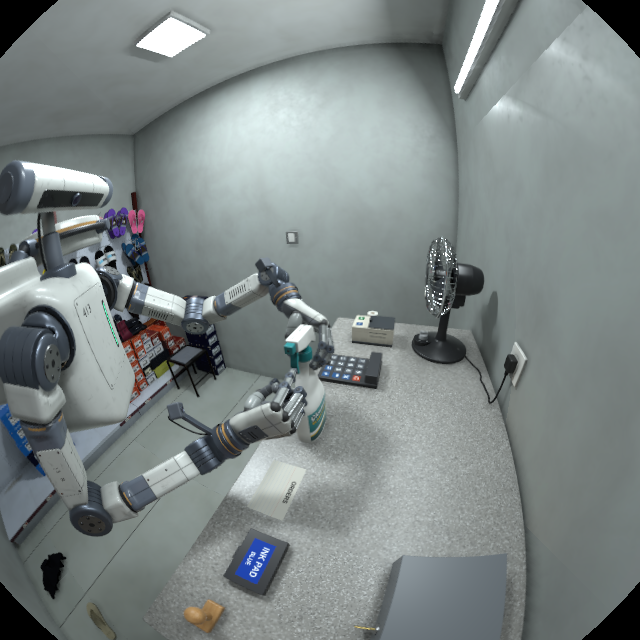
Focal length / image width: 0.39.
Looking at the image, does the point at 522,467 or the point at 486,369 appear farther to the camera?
the point at 486,369

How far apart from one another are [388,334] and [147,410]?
2.16m

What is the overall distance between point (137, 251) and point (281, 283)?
2.32 meters

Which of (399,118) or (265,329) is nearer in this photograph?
(399,118)

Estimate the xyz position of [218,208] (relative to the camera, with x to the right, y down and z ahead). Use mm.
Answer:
(-777, -853, 1666)

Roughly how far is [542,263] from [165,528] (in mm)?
1987

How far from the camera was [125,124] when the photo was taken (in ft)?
4.20

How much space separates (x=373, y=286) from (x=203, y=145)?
170.3 centimetres

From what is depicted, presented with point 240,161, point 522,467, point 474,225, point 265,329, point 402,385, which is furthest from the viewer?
point 265,329

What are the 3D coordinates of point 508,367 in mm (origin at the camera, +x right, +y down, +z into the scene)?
(464, 117, 483)

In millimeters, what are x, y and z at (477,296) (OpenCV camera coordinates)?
(648, -97, 880)

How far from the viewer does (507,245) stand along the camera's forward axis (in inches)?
22.64

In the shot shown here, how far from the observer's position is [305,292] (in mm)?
1745

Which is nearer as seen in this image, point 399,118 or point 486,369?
point 486,369

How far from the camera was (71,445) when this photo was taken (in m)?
0.20

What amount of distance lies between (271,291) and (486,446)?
620 millimetres

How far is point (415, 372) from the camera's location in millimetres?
725

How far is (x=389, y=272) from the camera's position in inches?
58.84

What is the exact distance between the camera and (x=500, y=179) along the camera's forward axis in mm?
561

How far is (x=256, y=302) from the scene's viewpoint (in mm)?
1921

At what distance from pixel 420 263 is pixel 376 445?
1202 millimetres

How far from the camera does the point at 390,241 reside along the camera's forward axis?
1.41 meters

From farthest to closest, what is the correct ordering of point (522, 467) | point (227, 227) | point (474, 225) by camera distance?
point (227, 227)
point (474, 225)
point (522, 467)
